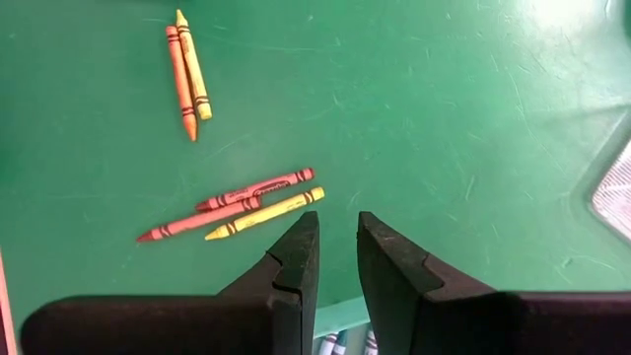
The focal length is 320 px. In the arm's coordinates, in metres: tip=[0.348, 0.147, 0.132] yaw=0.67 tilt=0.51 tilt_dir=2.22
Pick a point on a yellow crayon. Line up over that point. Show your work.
Yellow crayon: at (308, 197)
Spot straight below the gripper: (325, 226)
Offset right in the image ~ -0.013 m
Offset up in the image ~ 0.021 m
Image right, in the arm's axes = (cos(yaw), sin(yaw)) = (cos(0.67), sin(0.67)) = (0.784, 0.621)
Image up, in the arm's axes = (-sin(yaw), cos(yaw)) = (-0.621, 0.784)
Move = offset right * image right + offset up * image up = -0.013 * (0.784, 0.621) + 0.021 * (-0.621, 0.784) = (-0.023, 0.008) m
Target = tip + move = (0.348, 0.147) + (-0.023, 0.008) = (0.325, 0.155) m
Distance to move = sqrt((-0.023)**2 + 0.008**2) = 0.024 m
Lined up before moving (within 0.02 m)? 0.024 >= 0.02, so no
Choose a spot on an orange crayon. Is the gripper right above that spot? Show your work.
Orange crayon: at (172, 30)
Spot straight below the gripper: (325, 226)
Offset right in the image ~ -0.120 m
Offset up in the image ~ 0.150 m
Image right, in the arm's axes = (cos(yaw), sin(yaw)) = (cos(0.67), sin(0.67)) = (0.784, 0.621)
Image up, in the arm's axes = (-sin(yaw), cos(yaw)) = (-0.621, 0.784)
Move = offset right * image right + offset up * image up = -0.120 * (0.784, 0.621) + 0.150 * (-0.621, 0.784) = (-0.187, 0.043) m
Target = tip + move = (0.348, 0.147) + (-0.187, 0.043) = (0.161, 0.190) m
Distance to move = sqrt((-0.187)**2 + 0.043**2) = 0.192 m
Lined up (within 0.02 m)? 0.192 >= 0.02, so no
